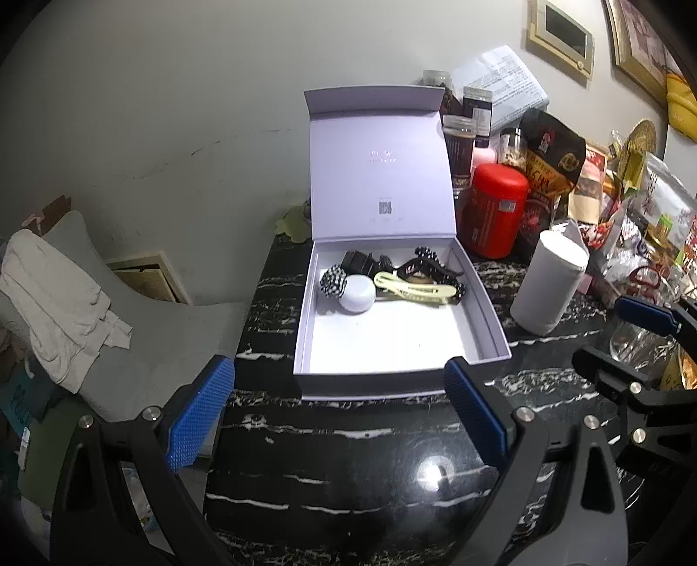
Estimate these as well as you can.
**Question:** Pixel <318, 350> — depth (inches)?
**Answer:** 12.6 inches

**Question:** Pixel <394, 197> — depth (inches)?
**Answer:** 15.2 inches

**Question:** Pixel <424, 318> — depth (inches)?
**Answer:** 13.5 inches

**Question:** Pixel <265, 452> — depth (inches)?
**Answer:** 9.0 inches

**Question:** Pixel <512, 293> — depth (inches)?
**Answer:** 14.3 inches

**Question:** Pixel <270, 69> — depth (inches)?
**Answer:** 16.2 inches

